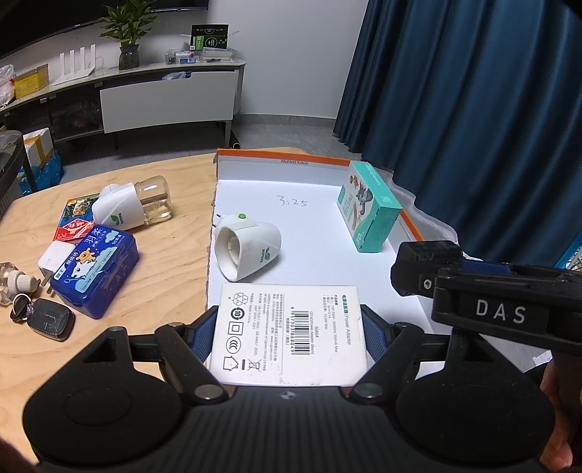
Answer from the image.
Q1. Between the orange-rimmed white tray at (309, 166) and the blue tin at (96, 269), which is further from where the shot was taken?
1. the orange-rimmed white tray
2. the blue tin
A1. 1. the orange-rimmed white tray

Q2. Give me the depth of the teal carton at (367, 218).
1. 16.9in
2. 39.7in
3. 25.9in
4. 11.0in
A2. 4. 11.0in

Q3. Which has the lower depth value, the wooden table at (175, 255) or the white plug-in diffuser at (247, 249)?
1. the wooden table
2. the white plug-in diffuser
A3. 2. the white plug-in diffuser

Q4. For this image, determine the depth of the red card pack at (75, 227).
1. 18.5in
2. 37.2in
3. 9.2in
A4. 3. 9.2in

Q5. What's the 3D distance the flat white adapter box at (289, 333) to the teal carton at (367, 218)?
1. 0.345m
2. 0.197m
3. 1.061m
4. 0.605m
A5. 2. 0.197m

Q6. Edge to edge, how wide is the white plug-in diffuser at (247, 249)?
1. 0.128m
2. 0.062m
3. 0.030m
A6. 2. 0.062m

